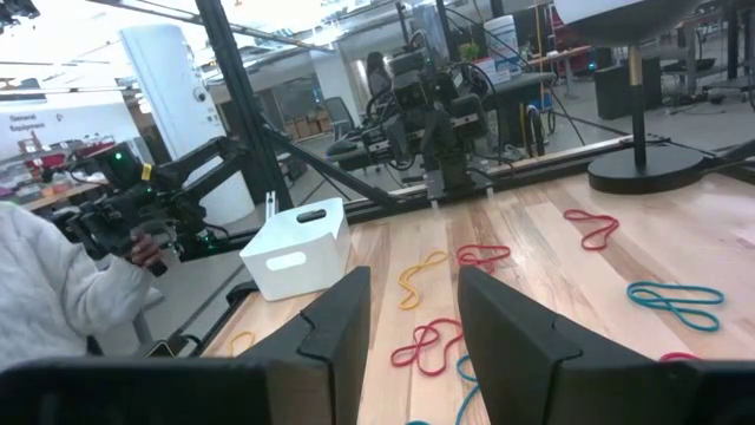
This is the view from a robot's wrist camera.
| fingertips to the white bin @ (295,255) | 439 mm. |
